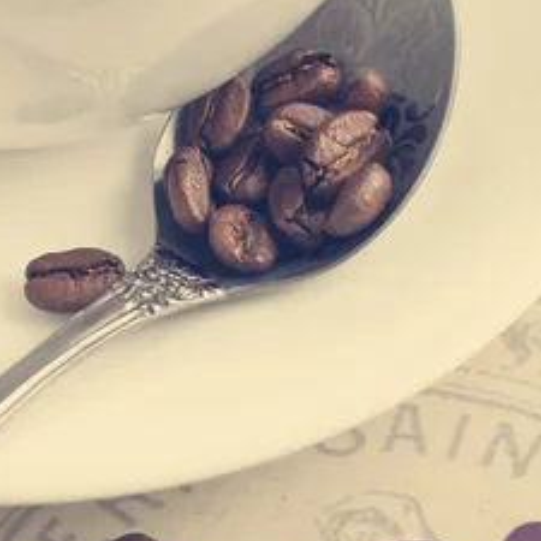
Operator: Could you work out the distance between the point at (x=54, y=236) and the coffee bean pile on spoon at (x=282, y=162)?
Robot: 2.8 cm
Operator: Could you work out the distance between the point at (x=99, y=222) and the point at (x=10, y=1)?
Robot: 4.6 cm
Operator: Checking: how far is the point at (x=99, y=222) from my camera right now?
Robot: 33.4 cm
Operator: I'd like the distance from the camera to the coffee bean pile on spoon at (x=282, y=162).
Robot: 33.5 cm
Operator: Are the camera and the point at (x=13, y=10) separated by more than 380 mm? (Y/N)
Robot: N
